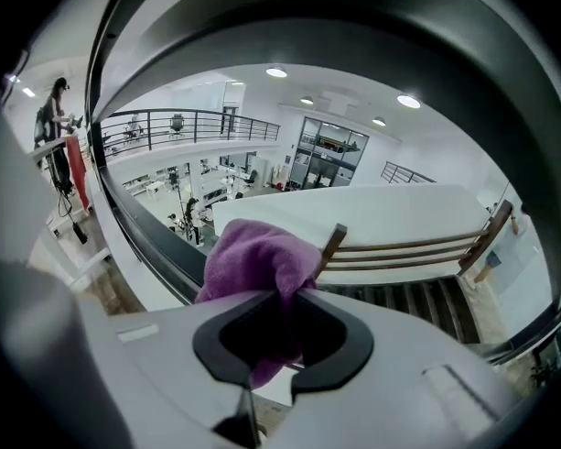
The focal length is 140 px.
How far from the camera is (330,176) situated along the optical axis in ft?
22.72

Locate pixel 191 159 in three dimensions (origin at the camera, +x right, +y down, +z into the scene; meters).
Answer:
(-2.287, -1.628, 3.001)

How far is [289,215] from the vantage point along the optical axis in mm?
1834

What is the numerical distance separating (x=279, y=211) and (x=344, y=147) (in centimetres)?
635.8

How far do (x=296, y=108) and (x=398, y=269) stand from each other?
7207 millimetres

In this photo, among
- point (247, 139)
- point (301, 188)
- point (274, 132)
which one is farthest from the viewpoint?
point (301, 188)

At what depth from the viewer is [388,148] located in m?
4.86

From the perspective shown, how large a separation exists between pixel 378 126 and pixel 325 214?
6125 millimetres

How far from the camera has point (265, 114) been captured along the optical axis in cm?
509.5

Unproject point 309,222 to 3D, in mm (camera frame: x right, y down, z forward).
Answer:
(377, -29, 1744)

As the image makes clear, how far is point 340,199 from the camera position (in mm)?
1444

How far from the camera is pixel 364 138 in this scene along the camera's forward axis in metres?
5.31

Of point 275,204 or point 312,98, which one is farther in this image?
point 312,98

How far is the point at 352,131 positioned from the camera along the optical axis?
5397mm

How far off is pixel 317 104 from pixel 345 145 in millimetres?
2385

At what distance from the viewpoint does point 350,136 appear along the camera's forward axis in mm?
5574

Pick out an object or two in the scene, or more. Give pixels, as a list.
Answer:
- purple cloth (257, 256)

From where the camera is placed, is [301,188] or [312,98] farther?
[301,188]
